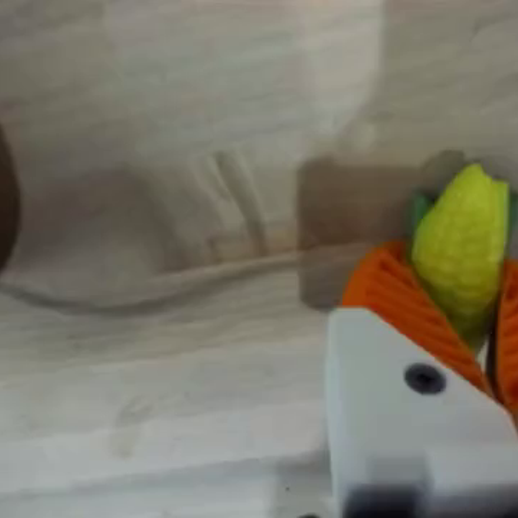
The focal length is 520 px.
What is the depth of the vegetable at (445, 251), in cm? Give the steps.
Physical size ≈ 3.2 cm
Opposite edges: (411, 244), (502, 264)
Size in the image = sqrt((502 - 411)^2 + (264 - 244)^2) = 93 px
Distance from the camera = focal length * physical size / size in the image = 520 * 3.2 / 93 = 17.9 cm
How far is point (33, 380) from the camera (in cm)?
22.9
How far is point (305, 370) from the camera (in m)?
0.231
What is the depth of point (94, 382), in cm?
23.0
